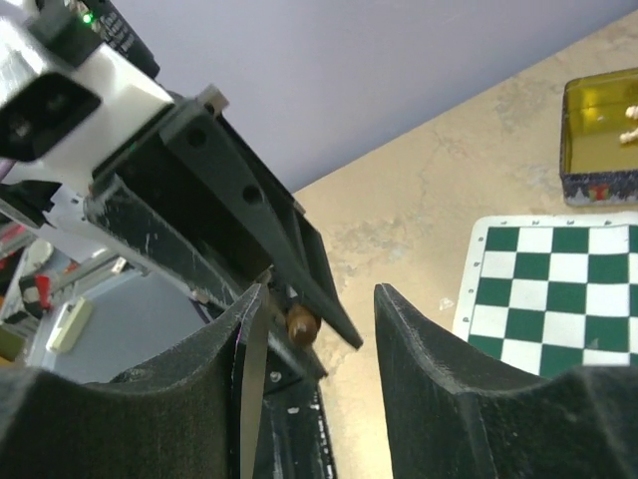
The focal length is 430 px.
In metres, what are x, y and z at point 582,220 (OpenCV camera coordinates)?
(0.304, -0.022, 0.491)

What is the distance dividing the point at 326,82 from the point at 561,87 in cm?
35.1

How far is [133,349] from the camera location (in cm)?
71.2

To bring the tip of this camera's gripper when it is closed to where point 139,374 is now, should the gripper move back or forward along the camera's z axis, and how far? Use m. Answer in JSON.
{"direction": "back", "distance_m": 0.077}

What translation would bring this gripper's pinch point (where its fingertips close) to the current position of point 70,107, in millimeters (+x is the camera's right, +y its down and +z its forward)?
(-96, -68, 18)

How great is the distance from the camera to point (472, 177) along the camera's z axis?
1.999 feet

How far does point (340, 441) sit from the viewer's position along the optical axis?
1.554 feet

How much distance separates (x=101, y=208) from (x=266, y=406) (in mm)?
418

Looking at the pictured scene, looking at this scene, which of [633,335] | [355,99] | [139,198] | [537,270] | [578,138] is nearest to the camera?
[139,198]

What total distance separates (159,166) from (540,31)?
0.721 m

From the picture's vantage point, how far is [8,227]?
1368mm

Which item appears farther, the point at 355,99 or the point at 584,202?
the point at 355,99

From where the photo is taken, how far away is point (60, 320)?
2.643 feet

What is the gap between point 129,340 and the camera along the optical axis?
0.733m

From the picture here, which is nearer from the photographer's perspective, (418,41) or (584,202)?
(584,202)

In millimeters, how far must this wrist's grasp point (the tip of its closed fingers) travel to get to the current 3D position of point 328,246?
512

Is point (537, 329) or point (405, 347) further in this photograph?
point (537, 329)

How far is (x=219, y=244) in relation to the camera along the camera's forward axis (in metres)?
0.200

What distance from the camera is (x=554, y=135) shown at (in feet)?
1.917

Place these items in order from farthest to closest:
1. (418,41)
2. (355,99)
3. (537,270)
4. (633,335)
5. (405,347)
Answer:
(355,99)
(418,41)
(537,270)
(633,335)
(405,347)

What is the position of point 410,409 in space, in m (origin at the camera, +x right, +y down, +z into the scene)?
(0.018, 0.034, 0.084)

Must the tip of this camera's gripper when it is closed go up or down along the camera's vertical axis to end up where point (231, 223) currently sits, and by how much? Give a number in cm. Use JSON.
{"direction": "up", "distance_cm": 2.5}

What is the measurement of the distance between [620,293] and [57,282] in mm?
1037

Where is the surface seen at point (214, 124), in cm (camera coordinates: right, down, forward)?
(-4.2, -4.7, 17.8)

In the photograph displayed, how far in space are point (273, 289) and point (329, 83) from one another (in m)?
0.559

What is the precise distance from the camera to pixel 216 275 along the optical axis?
0.621 feet

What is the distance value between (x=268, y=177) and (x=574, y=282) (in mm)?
385
